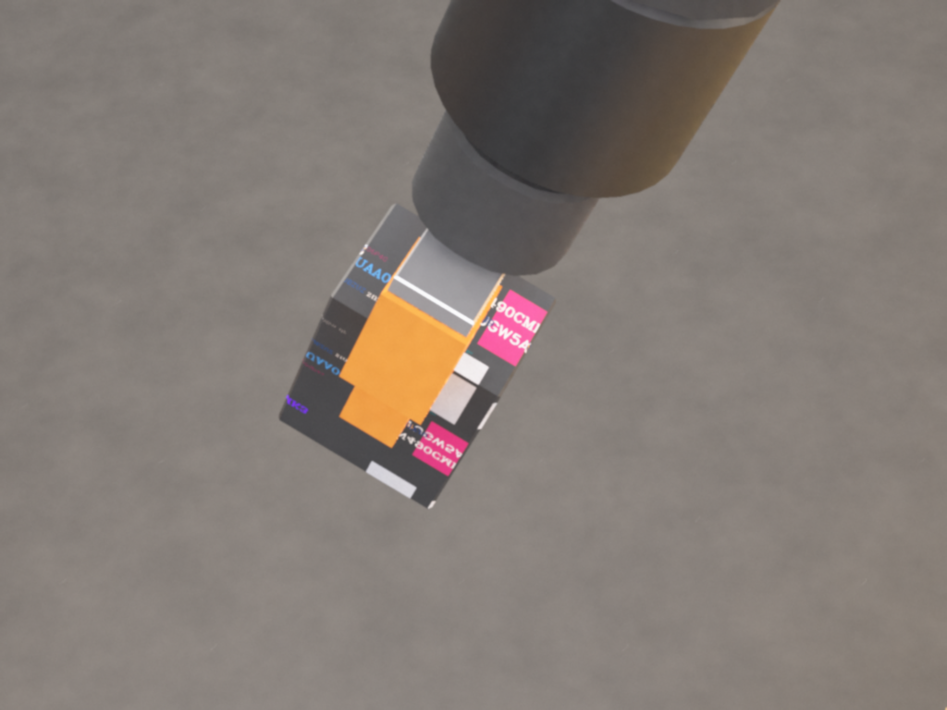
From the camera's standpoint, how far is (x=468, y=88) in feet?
1.480

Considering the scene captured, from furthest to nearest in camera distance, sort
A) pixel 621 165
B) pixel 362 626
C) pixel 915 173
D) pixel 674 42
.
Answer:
1. pixel 915 173
2. pixel 362 626
3. pixel 621 165
4. pixel 674 42

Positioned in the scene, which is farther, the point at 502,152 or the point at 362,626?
the point at 362,626

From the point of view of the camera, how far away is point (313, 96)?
224.4 centimetres

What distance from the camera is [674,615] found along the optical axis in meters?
1.732

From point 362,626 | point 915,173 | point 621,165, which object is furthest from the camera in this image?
point 915,173

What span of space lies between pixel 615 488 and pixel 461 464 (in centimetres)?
14.6

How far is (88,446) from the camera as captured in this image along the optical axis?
6.173 ft

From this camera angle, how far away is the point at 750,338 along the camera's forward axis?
196.5cm

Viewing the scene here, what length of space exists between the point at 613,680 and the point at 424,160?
1.255 meters

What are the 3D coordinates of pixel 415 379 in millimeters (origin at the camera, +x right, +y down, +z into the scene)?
(-14, 6, 491)

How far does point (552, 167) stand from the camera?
0.452 meters

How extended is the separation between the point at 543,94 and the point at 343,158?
1744mm

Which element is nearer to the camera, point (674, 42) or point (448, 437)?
point (674, 42)

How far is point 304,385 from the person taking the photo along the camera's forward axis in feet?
1.842

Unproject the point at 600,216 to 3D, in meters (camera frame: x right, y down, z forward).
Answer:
(0.134, -0.146, 2.094)

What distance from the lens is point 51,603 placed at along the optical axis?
5.755 ft

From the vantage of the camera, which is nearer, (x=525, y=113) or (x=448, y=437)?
(x=525, y=113)

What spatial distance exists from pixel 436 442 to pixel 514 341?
0.040m

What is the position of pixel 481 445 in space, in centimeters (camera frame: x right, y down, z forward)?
(0.7, 8.5, 187.4)

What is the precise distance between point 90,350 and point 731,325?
63.8cm

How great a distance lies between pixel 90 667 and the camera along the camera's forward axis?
1.705 metres
